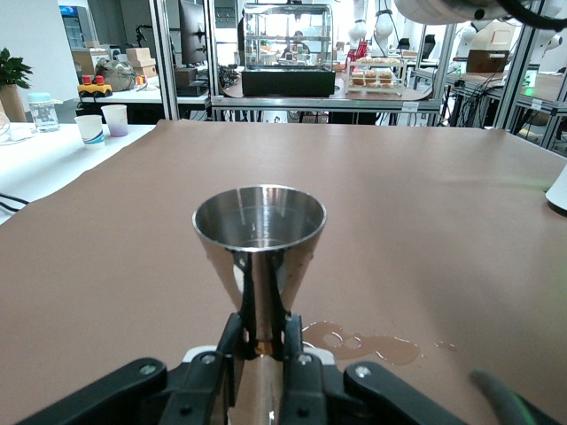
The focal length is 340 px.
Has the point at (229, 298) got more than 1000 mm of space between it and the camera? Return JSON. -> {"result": false}
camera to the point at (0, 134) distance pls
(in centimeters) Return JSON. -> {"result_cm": 105.5}
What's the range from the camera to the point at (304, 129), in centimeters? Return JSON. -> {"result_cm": 115.9}
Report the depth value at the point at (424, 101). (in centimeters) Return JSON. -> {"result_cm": 178.0}
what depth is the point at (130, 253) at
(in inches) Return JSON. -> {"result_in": 18.9}
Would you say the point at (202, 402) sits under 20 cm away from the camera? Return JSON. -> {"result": true}
